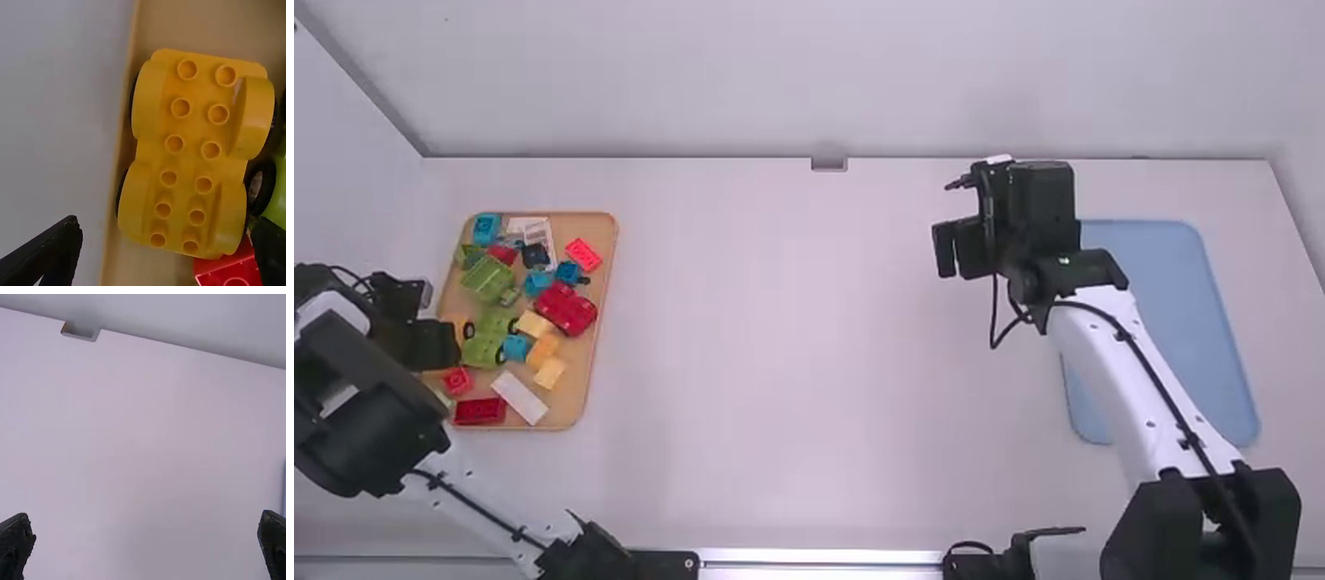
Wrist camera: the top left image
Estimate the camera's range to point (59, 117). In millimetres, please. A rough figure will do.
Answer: 141mm
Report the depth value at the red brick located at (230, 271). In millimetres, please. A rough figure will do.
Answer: 111mm
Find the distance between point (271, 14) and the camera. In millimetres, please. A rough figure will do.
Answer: 108mm
